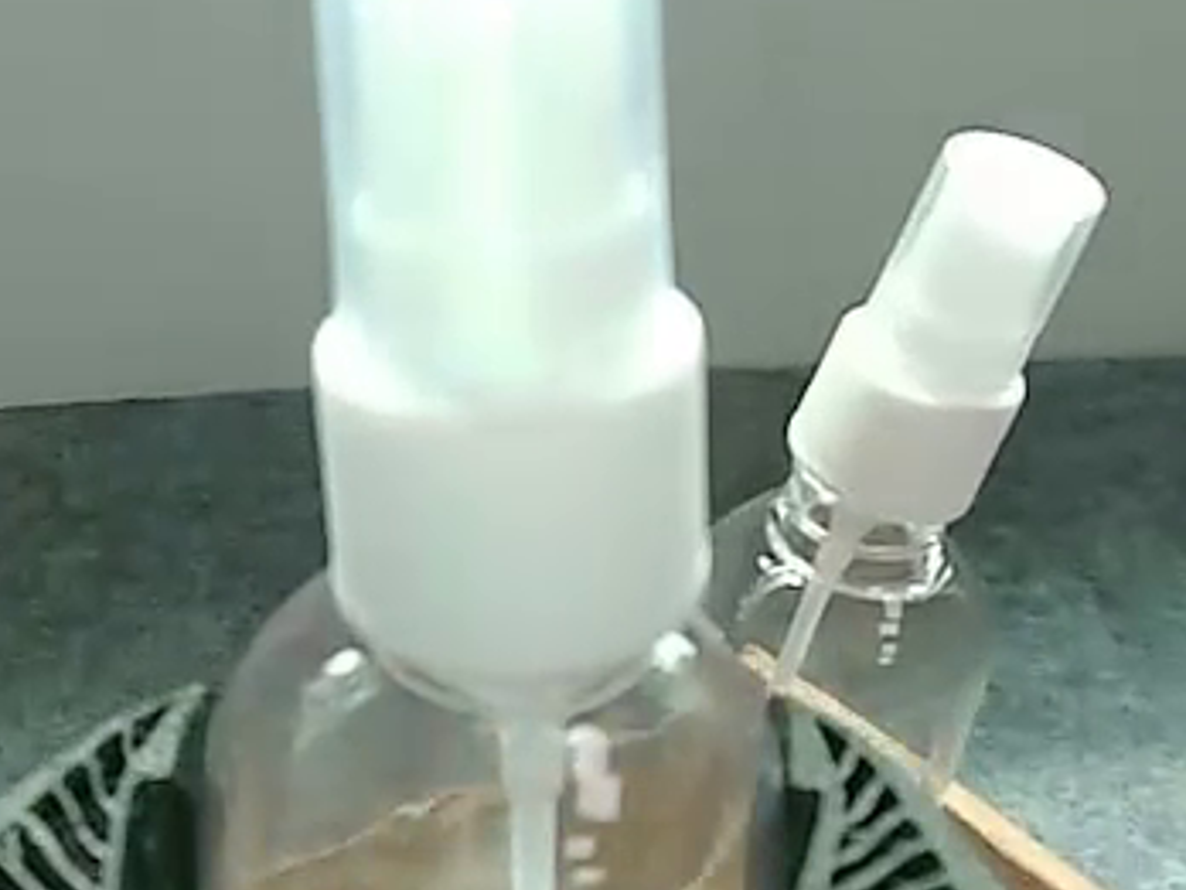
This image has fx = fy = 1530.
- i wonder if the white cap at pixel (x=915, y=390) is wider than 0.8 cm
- Yes.
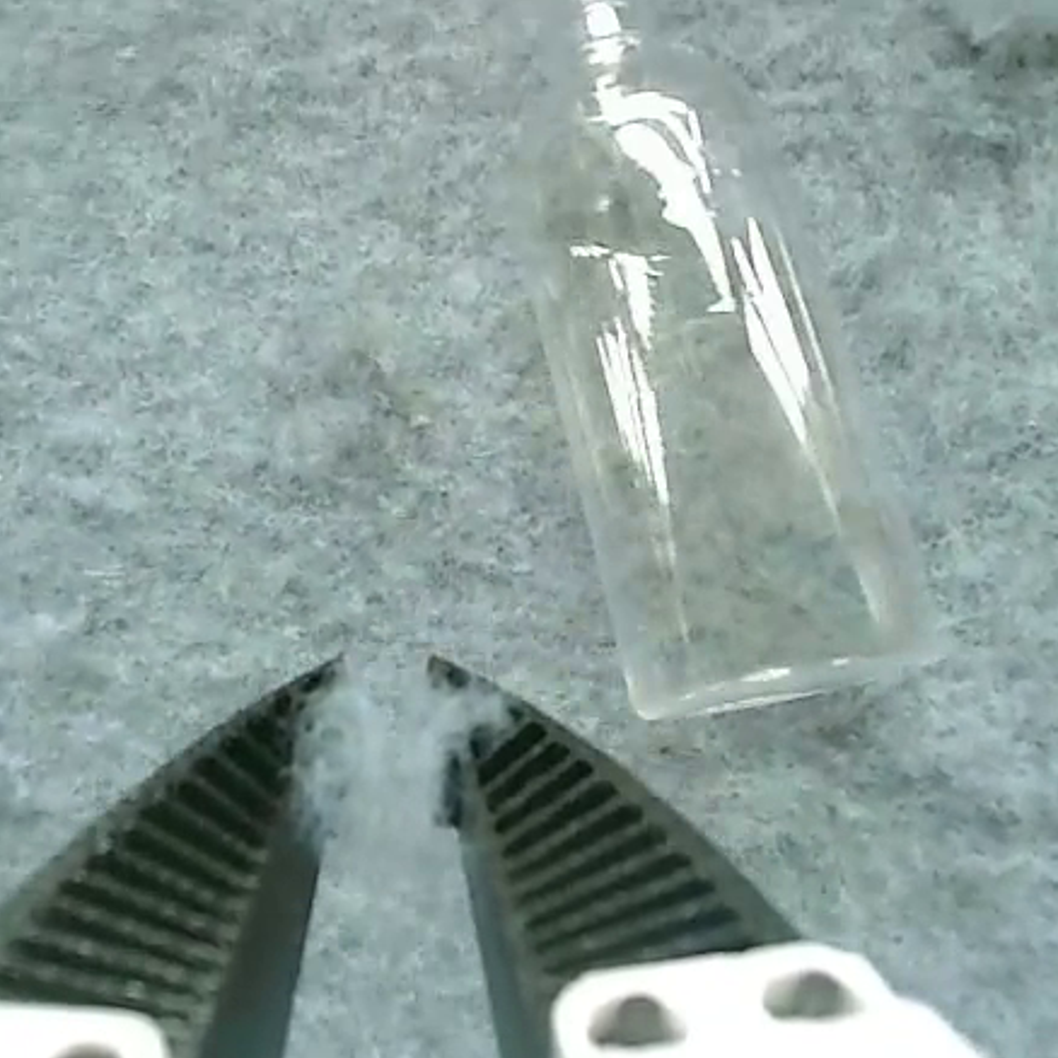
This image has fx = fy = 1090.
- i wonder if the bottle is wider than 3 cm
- Yes.
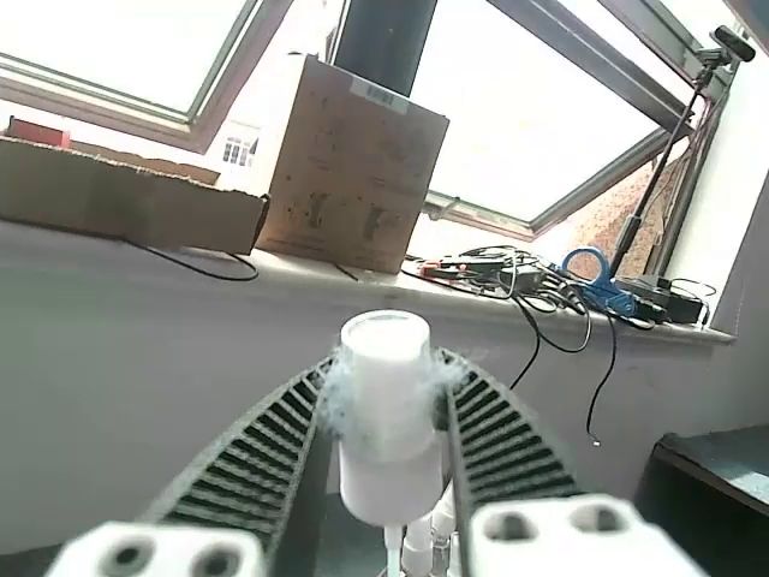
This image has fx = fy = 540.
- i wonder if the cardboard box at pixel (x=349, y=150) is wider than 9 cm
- Yes.
